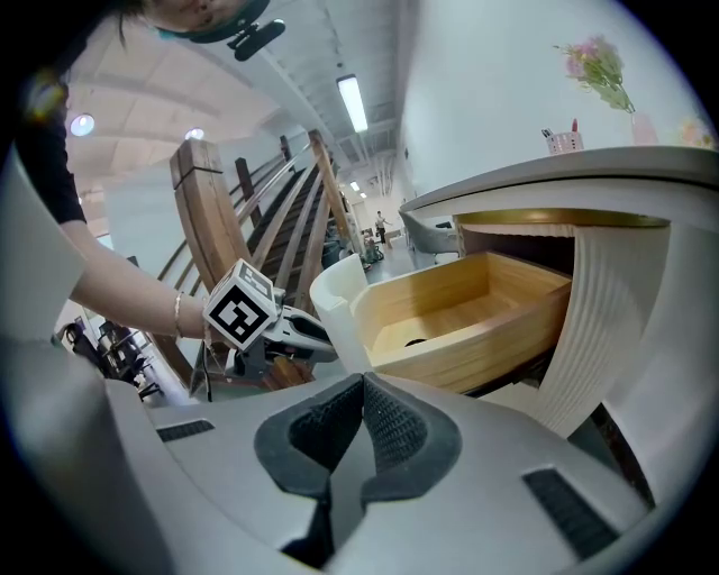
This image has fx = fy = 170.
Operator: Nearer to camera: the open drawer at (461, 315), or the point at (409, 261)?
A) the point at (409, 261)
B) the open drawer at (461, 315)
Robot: B) the open drawer at (461, 315)
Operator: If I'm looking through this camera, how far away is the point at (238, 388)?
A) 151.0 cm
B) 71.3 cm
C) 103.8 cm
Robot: C) 103.8 cm
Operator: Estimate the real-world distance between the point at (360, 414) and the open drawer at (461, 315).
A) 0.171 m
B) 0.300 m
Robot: B) 0.300 m
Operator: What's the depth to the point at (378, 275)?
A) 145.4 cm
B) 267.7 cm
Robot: B) 267.7 cm
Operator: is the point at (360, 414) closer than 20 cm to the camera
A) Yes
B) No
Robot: A) Yes
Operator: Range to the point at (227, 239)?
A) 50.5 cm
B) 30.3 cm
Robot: A) 50.5 cm
